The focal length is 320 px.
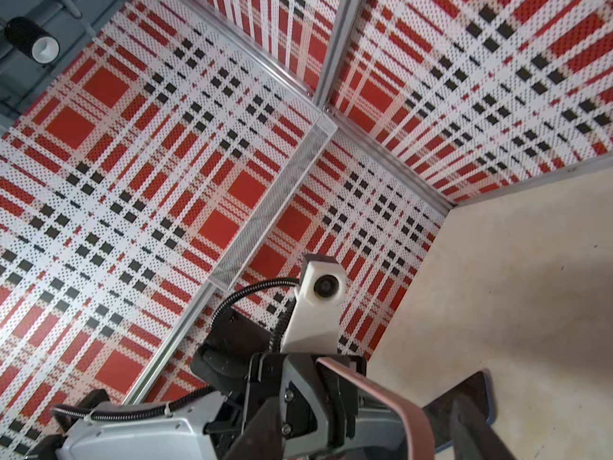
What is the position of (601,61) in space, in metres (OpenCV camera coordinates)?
(0.389, -0.210, 0.362)

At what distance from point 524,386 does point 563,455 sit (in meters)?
0.08

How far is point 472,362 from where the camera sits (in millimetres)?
444

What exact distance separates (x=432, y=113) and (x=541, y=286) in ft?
1.30

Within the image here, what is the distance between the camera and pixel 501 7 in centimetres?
39.3

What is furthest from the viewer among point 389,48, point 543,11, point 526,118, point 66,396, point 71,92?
point 71,92

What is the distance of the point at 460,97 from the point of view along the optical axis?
560 mm

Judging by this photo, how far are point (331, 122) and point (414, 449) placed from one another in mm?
759

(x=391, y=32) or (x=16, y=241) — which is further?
(x=16, y=241)

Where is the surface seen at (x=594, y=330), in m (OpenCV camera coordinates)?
(0.315, 0.103, 0.296)

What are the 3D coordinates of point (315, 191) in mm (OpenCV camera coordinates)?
(34, -97, 865)

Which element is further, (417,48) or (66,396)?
(66,396)

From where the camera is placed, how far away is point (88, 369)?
0.78 meters

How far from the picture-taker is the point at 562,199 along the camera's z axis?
45.2 cm

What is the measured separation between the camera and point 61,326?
786 millimetres

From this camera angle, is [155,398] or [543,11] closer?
[543,11]

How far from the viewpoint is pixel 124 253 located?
808 millimetres

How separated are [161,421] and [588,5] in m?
0.67

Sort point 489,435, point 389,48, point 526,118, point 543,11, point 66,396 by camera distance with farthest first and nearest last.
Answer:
1. point 66,396
2. point 389,48
3. point 526,118
4. point 543,11
5. point 489,435

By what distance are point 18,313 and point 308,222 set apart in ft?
2.09

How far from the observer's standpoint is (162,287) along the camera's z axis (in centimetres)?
80.8

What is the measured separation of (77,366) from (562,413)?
2.961ft

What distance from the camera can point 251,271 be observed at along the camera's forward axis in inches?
32.72
